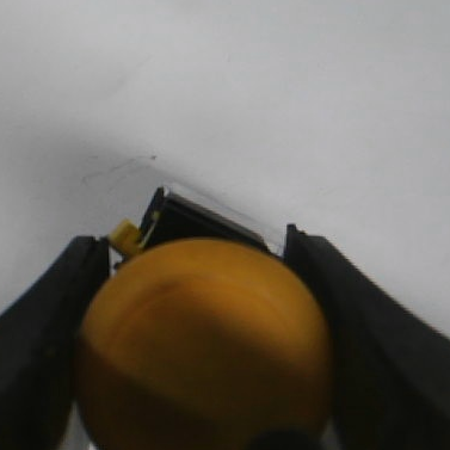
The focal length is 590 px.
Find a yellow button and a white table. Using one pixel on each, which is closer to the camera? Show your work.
Yellow button: pixel (204, 350), depth ≈ 8.6 cm
White table: pixel (289, 48), depth ≈ 19.4 cm
Depths: 8.6 < 19.4
Answer: yellow button
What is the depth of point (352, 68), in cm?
19.7
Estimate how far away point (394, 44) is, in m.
0.199
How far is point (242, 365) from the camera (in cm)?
8.5
